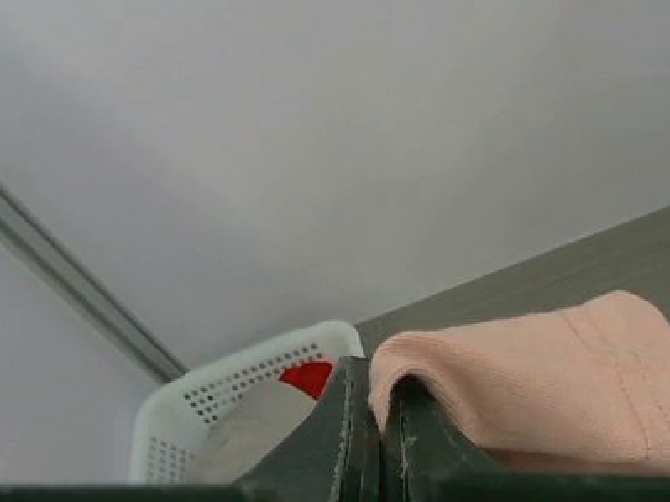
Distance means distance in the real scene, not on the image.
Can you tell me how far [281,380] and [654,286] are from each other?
421mm

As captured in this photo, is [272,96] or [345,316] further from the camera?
[345,316]

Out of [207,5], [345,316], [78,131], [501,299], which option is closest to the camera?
[207,5]

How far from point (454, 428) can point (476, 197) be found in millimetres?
640

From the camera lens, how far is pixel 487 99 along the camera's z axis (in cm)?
63.6

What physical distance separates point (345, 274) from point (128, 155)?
27.1cm

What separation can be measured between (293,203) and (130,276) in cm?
19.5

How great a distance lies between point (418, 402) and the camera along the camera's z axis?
11.1cm

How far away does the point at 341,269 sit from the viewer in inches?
30.08

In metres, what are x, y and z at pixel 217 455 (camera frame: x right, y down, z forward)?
(-0.108, 0.190, 0.611)

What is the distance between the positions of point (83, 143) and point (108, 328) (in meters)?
0.216

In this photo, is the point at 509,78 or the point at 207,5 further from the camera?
the point at 509,78

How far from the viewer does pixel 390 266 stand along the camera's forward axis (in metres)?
0.770

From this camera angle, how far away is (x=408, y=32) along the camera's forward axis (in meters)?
0.583

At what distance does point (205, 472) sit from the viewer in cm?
60.3

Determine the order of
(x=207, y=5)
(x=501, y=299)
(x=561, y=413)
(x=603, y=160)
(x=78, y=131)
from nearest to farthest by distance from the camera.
1. (x=561, y=413)
2. (x=207, y=5)
3. (x=78, y=131)
4. (x=603, y=160)
5. (x=501, y=299)

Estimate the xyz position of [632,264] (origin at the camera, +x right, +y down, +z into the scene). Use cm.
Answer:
(34.1, 1.5, 72.8)

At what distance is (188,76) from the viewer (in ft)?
1.917

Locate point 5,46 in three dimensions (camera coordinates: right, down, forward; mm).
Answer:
(-256, -159, 548)

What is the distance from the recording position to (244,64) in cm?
58.4

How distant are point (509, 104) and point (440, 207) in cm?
13.5

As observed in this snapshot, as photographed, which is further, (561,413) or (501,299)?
(501,299)

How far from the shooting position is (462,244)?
30.01 inches
